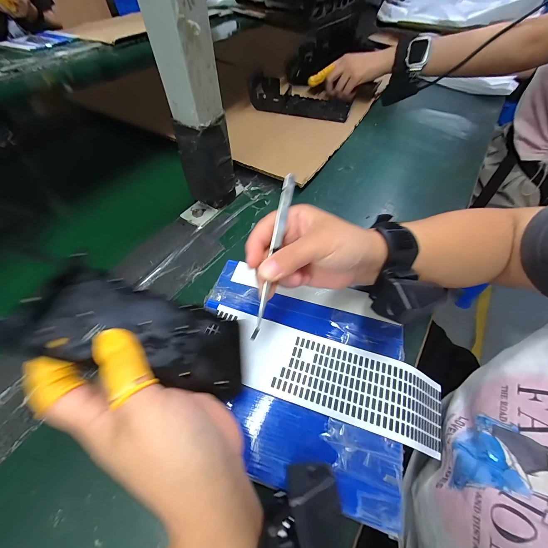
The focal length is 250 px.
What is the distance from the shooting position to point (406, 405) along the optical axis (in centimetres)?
21.8

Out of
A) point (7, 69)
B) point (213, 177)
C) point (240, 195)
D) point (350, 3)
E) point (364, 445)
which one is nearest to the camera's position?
point (364, 445)

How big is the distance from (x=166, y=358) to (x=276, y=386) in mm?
100

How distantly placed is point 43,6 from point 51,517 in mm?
1892

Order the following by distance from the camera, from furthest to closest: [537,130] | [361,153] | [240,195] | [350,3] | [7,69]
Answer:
[350,3], [7,69], [537,130], [361,153], [240,195]

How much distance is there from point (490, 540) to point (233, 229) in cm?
35.0

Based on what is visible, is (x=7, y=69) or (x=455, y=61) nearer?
(x=455, y=61)

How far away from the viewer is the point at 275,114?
526 millimetres

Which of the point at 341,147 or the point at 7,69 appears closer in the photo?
the point at 341,147

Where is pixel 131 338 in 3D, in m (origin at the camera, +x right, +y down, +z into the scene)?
(-0.083, 0.038, 0.145)

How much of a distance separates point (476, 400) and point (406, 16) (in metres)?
1.183

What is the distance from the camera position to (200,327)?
0.218 metres

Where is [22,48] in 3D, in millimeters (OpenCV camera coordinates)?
(-843, -755, 831)

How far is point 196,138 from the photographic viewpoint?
27.1 centimetres

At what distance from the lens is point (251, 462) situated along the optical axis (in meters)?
0.195

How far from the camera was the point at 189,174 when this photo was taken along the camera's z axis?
0.307 meters

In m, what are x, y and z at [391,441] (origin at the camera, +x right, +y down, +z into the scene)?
(0.096, 0.137, 0.203)

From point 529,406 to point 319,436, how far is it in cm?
16.4

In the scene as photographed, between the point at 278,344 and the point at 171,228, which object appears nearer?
the point at 278,344

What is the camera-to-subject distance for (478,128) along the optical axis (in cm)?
58.1

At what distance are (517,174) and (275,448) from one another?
0.956m

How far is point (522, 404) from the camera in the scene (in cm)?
19.5

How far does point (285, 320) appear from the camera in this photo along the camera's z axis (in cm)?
25.9
